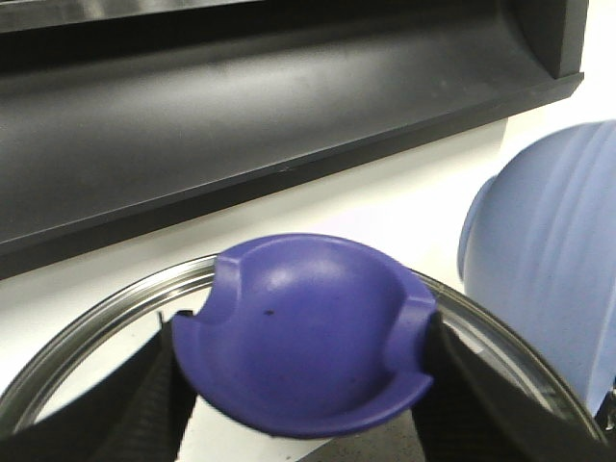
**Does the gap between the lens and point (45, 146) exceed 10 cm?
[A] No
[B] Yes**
B

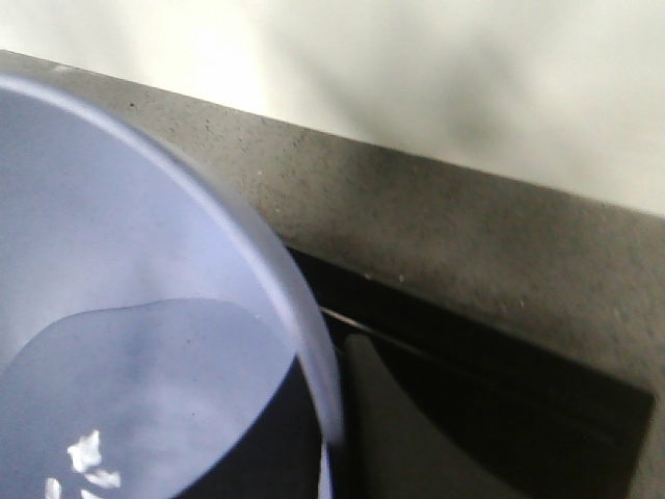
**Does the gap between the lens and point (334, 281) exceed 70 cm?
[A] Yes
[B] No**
B

